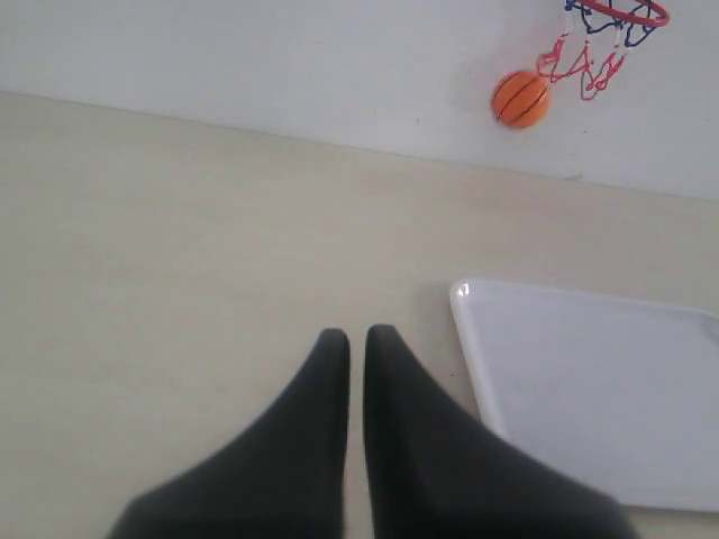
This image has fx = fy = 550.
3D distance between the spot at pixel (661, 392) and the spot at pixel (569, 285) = 5.0 inches
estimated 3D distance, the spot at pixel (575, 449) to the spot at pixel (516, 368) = 2.7 inches
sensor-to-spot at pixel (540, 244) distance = 22.8 inches
